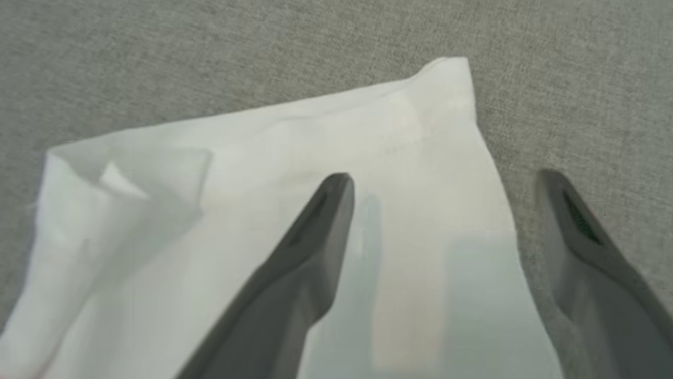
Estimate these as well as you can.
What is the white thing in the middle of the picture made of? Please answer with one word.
Fabric
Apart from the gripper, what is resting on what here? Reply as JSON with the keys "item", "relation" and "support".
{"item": "white cloth", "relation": "on", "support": "grey surface"}
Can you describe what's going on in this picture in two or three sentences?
A piece of white fabric is spread out on a grey, woven-looking surface, with a folded, rumpled part on the left. Two dark gripper fingers reach in from the bottom of the picture, one over the fabric and the other near its right edge.
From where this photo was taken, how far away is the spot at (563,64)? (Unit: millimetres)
About 150 millimeters.
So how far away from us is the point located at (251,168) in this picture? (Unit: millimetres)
About 150 millimeters.
